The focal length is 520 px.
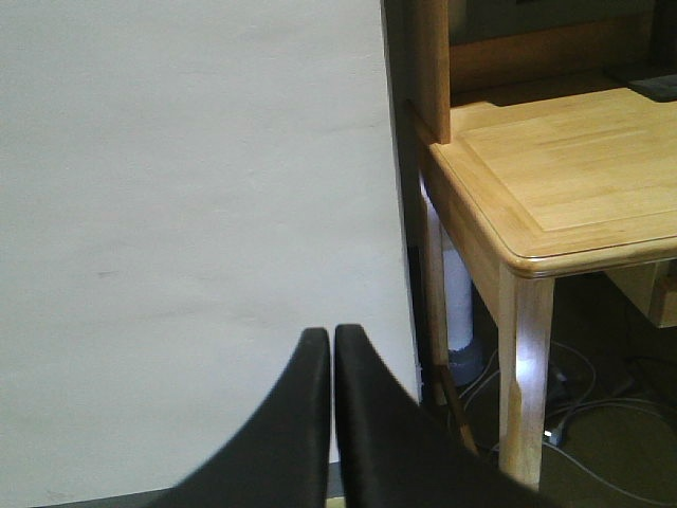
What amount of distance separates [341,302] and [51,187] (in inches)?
18.09

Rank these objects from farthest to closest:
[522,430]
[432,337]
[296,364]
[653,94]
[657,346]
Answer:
[657,346]
[432,337]
[653,94]
[522,430]
[296,364]

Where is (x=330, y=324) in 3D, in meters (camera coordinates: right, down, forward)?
(0.006, 0.155, 0.879)

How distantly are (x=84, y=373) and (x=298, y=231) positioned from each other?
0.458 metres

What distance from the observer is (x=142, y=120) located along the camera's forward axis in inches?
27.26

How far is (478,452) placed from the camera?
1163 millimetres

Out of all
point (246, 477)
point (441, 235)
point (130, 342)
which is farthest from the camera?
point (441, 235)

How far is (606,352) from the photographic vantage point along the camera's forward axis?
1355 millimetres

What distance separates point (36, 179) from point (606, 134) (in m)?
0.757

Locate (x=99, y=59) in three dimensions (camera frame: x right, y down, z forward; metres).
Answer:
(-0.280, -0.213, 0.652)

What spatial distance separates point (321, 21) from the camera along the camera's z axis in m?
0.644

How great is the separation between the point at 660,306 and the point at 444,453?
0.565 metres

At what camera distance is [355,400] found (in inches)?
3.37

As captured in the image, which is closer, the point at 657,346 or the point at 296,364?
the point at 296,364

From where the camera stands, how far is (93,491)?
1.066 meters

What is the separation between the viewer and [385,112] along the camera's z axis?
703 millimetres

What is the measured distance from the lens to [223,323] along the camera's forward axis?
2.839ft

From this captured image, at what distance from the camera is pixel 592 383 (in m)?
1.276

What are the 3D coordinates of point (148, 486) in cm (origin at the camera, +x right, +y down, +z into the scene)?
(-35.9, 51.2, 106.7)

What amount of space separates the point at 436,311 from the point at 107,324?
657 millimetres

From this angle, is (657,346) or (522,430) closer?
(522,430)

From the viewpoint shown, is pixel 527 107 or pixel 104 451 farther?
pixel 104 451

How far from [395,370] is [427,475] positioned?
2.995 feet
